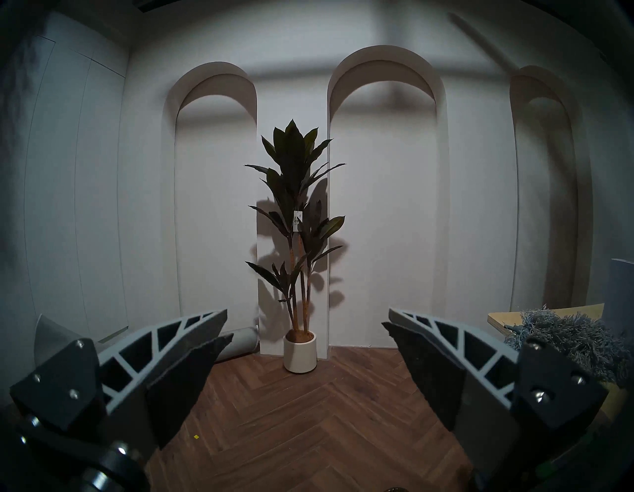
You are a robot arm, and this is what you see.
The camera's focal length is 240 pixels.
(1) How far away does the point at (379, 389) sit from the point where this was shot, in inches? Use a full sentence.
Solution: The distance between the lens and the point at (379, 389) is 52 in.
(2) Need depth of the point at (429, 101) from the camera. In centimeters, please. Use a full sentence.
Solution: In camera coordinates, the point at (429, 101) has a depth of 162 cm.
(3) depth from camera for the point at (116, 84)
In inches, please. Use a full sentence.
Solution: The point at (116, 84) appears at a camera distance of 62 in.
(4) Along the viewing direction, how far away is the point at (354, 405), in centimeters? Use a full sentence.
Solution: The point at (354, 405) is at a depth of 120 cm.
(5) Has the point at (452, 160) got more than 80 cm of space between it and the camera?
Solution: yes
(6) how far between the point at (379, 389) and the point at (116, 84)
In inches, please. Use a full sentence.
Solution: The actual distance between the point at (379, 389) and the point at (116, 84) is close to 115 in.
